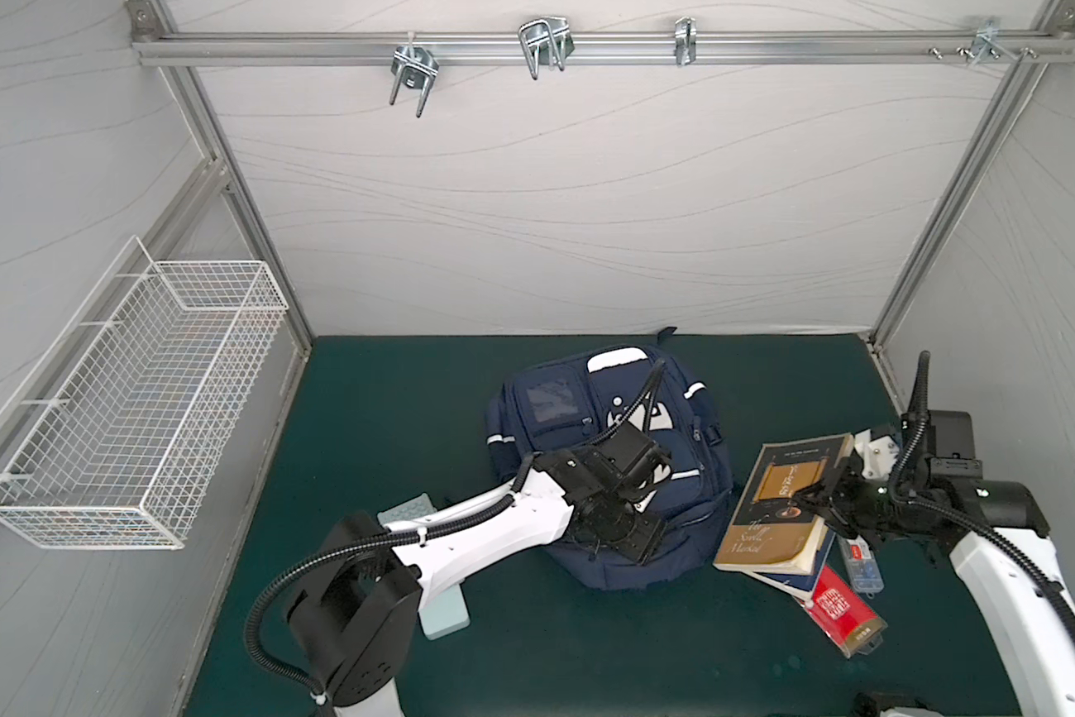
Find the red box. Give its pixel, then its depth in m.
(851, 623), 0.861 m
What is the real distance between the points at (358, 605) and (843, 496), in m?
0.53
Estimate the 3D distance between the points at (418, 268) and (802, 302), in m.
0.76
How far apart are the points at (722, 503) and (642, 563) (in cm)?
22.9
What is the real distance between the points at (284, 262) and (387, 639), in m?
0.89
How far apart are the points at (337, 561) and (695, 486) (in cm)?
60.7
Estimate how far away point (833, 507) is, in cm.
68.5
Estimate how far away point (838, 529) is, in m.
0.72
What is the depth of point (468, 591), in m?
0.90
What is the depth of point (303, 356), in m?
1.26
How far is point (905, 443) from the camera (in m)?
0.64
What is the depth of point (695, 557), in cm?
89.3
